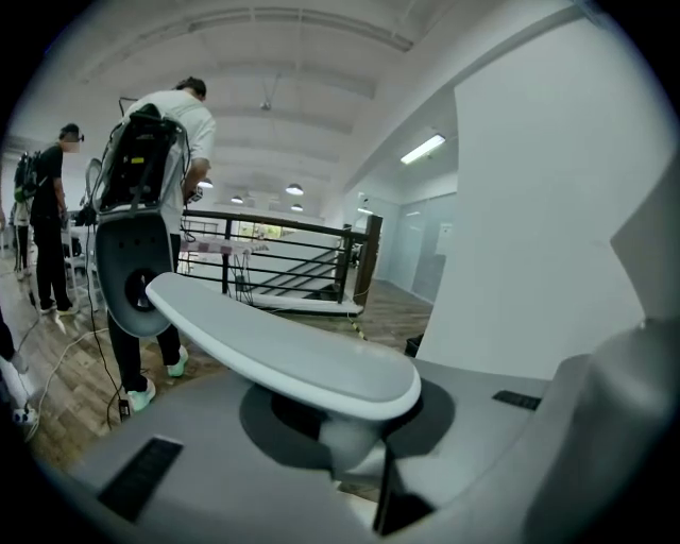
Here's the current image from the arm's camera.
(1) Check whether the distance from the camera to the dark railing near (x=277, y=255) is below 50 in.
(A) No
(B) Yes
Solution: A
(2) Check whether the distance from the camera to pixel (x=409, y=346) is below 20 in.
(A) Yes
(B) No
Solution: B
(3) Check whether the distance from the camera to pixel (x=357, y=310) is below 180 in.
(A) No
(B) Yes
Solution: B
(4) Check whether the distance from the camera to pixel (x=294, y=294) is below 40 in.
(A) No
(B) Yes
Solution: A
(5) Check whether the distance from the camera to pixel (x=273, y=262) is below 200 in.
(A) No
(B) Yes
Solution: B
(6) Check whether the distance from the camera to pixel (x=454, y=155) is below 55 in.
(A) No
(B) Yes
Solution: A
